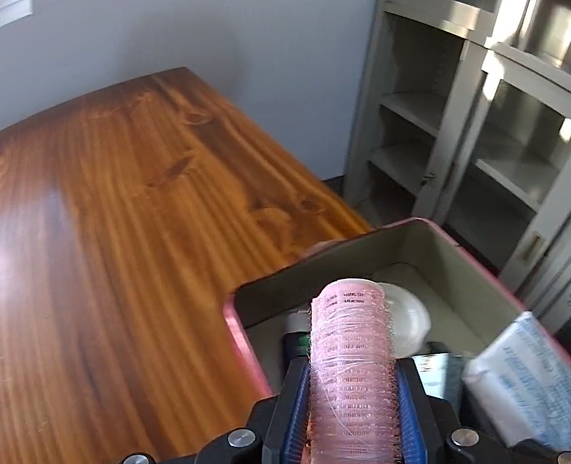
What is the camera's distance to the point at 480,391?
0.542ft

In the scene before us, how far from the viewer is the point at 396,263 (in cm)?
31.4

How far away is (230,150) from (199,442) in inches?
13.79

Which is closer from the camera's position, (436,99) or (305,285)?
(305,285)

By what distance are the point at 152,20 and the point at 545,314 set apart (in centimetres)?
123.7

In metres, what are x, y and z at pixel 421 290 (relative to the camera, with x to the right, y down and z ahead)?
(0.119, 0.050, 0.296)

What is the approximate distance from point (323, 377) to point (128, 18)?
2.718 feet

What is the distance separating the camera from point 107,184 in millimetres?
401

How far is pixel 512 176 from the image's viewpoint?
0.87 metres

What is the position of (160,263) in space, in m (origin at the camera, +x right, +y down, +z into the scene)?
(-0.114, 0.025, 0.310)

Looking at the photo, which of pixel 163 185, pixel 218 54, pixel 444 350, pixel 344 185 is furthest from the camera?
pixel 344 185

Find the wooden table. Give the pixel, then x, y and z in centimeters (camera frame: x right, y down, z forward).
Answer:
[65,252], at (-22.8, 1.1, 31.8)

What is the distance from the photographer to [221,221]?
1.157ft

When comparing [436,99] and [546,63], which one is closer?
[546,63]

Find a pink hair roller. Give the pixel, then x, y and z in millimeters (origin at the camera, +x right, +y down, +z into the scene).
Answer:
(352,385), at (19, 45, 97)

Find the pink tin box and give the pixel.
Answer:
(262, 356)

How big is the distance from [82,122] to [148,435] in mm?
546

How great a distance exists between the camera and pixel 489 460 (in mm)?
53

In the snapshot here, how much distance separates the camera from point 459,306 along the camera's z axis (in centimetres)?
27.4

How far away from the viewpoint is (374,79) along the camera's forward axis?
1.12 metres
